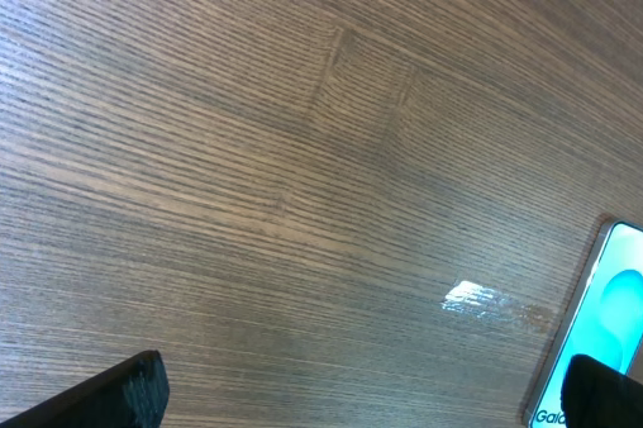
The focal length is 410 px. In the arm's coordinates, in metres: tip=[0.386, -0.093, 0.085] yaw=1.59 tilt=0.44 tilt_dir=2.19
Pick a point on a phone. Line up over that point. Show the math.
Phone: pixel (630, 264)
Where the gripper would land: (290, 259)
Offset right in the image ~ 0.212 m
Offset up in the image ~ -0.021 m
Image right, in the arm's axes = (cos(yaw), sin(yaw)) = (cos(1.59), sin(1.59)) = (-0.019, 1.000)
Image up, in the arm's axes = (-sin(yaw), cos(yaw)) = (-1.000, -0.019)
Move = offset right * image right + offset up * image up = 0.212 * (-0.019, 1.000) + (-0.021) * (-1.000, -0.019) = (0.017, 0.212) m
New position = tip + move = (0.386, -0.093) + (0.017, 0.212) = (0.403, 0.119) m
Length of the move = sqrt(0.017**2 + 0.212**2) = 0.213 m
Lined up before moving (within 0.02 m)? 0.213 >= 0.02, so no
